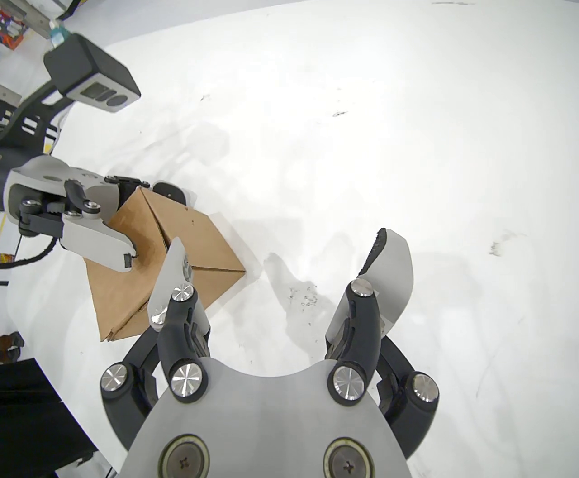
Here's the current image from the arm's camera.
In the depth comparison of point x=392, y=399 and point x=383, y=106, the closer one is point x=392, y=399.
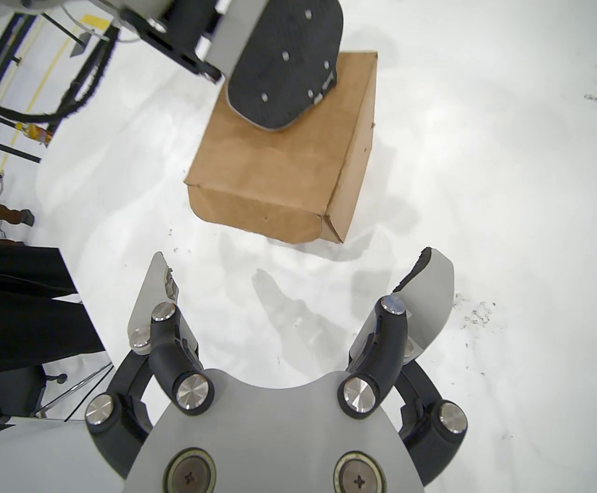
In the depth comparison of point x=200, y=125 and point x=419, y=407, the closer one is point x=419, y=407.
